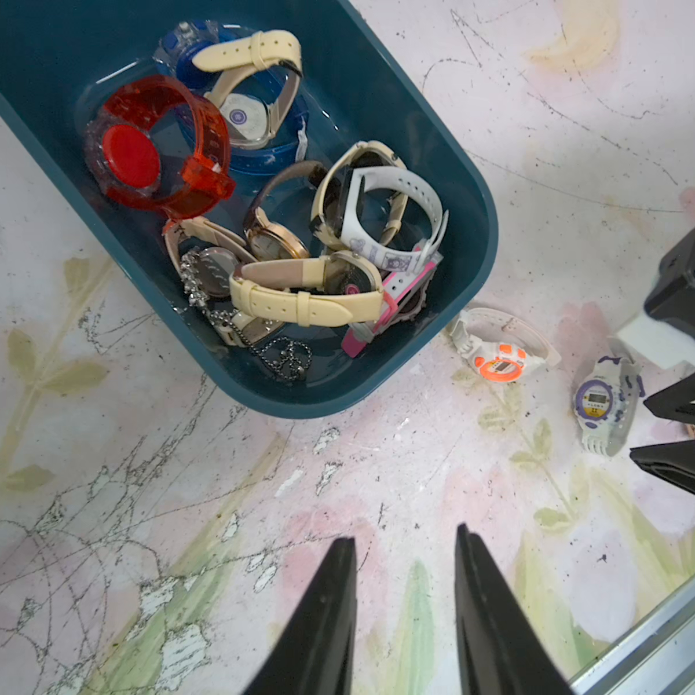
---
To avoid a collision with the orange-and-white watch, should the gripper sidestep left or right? left
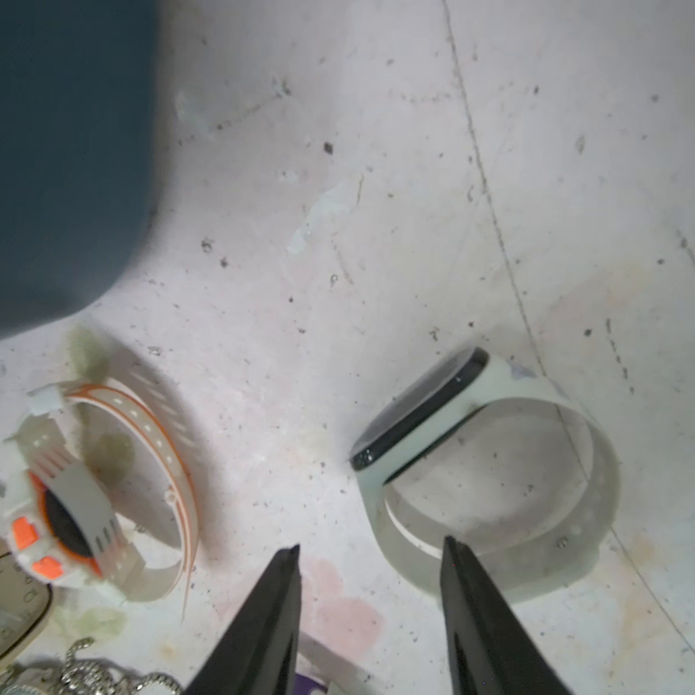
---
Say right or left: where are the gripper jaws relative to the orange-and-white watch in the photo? right
